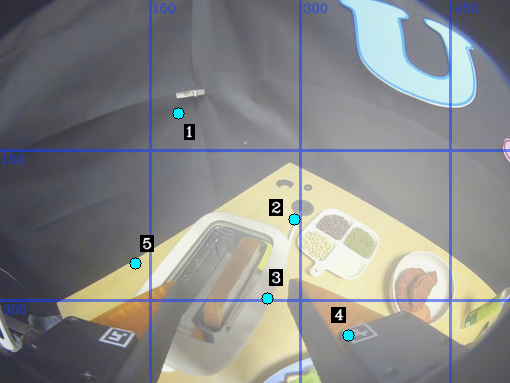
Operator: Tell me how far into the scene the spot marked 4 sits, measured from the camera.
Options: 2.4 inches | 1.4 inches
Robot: 2.4 inches
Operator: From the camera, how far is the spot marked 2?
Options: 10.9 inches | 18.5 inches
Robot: 18.5 inches
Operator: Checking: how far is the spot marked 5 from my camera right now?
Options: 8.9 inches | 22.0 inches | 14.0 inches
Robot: 14.0 inches
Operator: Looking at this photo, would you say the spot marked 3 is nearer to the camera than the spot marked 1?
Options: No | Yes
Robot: Yes
